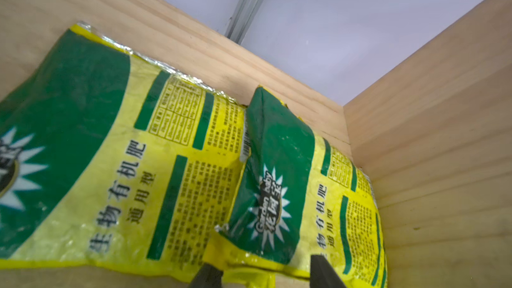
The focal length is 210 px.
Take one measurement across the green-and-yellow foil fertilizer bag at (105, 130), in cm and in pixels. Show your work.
Actual size ≈ 11.3 cm
Endpoints: (99, 265), (110, 40)
Size in the image = √((110 − 99)² + (265 − 40)²) = 225 px
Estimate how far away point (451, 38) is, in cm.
16.4
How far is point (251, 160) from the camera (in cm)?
11.7
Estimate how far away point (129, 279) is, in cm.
9.3
